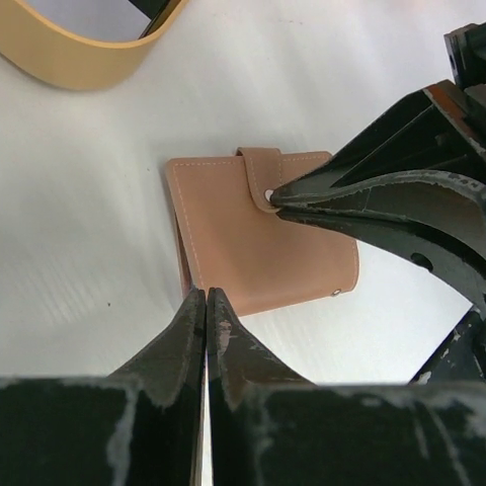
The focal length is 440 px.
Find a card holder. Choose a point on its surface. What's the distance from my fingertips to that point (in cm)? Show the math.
Where the fingertips would meet: pixel (206, 299), depth ≈ 14.9 cm
Card holder: pixel (281, 263), depth ≈ 22.3 cm
Ahead = object depth - fingertip depth = 22.3 - 14.9 = 7.4 cm
Right of the fingertips ≈ 3.7 cm
Down from the fingertips ≈ -0.9 cm
Straight-line distance = √(ahead² + right² + down²) = √(7.4² + 3.7² + (-0.9)²) = 8.3 cm
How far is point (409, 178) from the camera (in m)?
0.134
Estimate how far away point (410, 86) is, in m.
0.336
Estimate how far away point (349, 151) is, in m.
0.194
